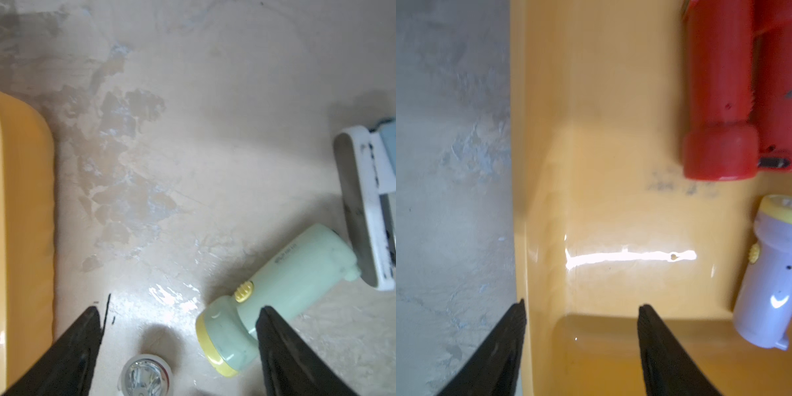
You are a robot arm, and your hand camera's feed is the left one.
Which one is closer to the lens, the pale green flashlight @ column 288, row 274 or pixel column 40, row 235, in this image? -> The pale green flashlight @ column 288, row 274.
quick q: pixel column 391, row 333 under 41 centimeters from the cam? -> Yes.
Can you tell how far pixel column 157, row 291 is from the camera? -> 21.0 centimeters.
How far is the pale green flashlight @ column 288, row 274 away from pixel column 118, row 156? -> 16.7 centimeters.
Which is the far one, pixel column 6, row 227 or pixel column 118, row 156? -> Pixel column 118, row 156.
